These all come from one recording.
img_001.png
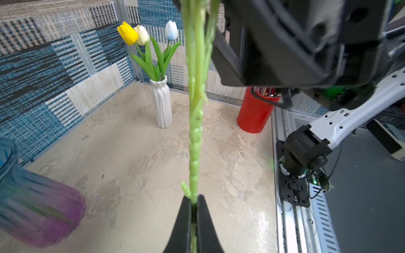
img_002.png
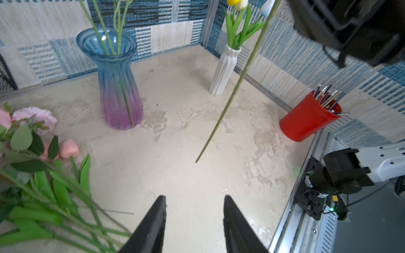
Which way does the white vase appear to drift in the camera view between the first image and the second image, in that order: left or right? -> right
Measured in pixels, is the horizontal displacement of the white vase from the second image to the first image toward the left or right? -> left
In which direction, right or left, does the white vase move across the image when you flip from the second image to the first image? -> left
